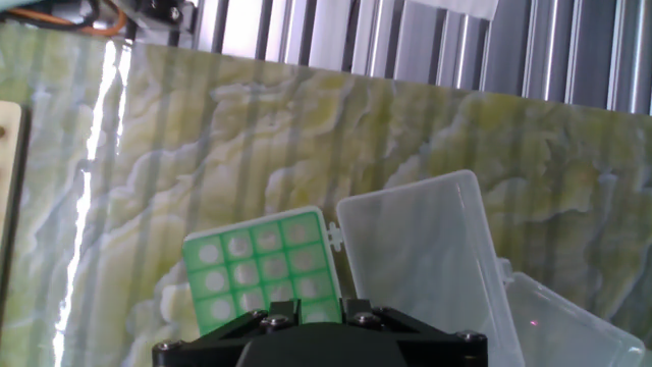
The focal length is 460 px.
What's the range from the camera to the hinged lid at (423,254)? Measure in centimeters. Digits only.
40.8
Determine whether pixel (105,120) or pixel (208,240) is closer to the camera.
pixel (208,240)
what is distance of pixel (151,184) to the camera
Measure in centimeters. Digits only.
41.0
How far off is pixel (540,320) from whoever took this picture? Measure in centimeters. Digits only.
40.5
